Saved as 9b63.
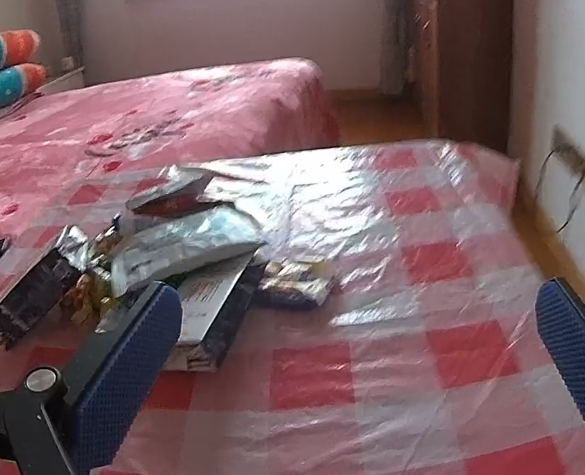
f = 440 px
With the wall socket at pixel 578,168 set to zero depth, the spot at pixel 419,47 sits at 96.9 cm.
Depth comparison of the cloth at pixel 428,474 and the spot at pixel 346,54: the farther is the spot at pixel 346,54.
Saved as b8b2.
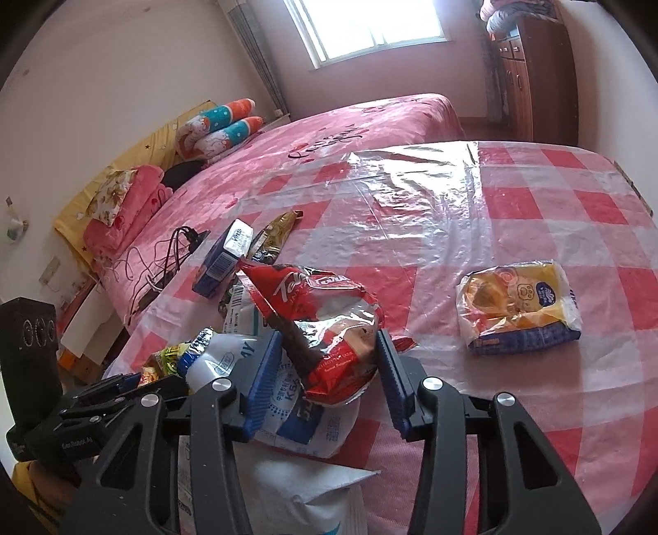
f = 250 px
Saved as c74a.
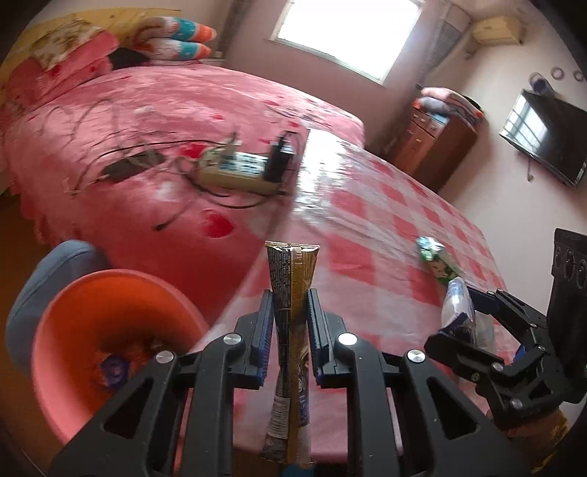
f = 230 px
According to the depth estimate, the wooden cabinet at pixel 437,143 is 130.0 cm from the camera.
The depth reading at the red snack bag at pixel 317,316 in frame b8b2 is 11.8 cm.
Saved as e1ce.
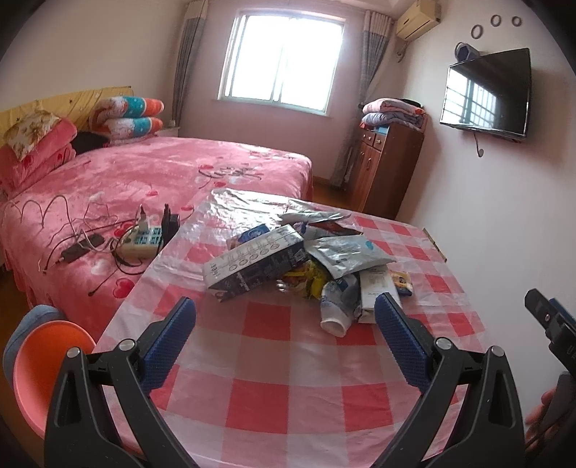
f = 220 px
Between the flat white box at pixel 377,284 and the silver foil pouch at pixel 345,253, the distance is 6.6 cm.
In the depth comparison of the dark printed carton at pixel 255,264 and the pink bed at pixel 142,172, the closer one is the dark printed carton.
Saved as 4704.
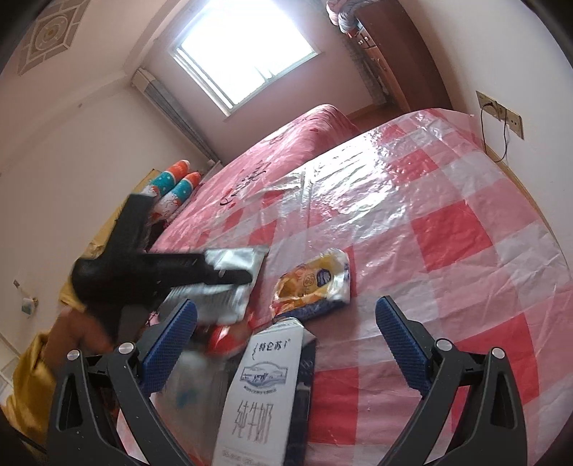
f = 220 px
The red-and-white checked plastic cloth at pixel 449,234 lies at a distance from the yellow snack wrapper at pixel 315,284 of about 11.7 cm.
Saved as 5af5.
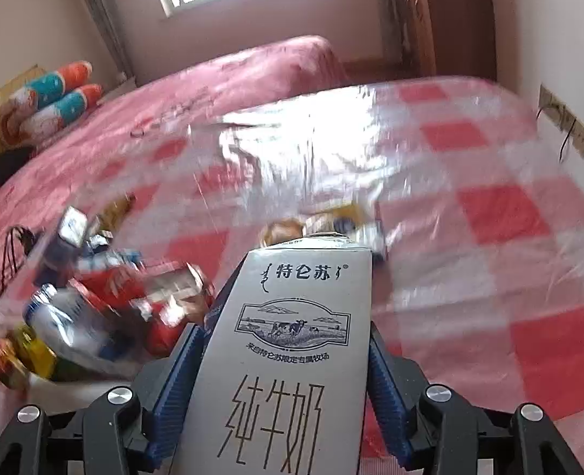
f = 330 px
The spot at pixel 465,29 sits 108.7 cm from the camera.
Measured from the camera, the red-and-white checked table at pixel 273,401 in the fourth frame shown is 16.9 cm away.
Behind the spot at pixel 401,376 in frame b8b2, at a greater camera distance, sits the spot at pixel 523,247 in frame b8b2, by 6.9 cm.
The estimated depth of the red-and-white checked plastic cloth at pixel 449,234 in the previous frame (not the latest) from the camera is 13.8 cm.
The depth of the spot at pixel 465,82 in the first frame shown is 151.0 cm.
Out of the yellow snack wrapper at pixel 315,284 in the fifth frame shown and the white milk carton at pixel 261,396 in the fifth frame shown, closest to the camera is the white milk carton.
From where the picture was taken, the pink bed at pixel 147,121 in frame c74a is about 47.9 cm away.
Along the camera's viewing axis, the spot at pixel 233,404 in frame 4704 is 11.5 cm out.
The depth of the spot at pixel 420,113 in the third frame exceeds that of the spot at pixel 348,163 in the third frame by 123.7 cm.
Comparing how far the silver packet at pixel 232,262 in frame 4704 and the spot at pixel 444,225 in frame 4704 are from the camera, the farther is the silver packet at pixel 232,262 in frame 4704.
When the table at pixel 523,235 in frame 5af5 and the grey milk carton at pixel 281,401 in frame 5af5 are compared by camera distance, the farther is the table.
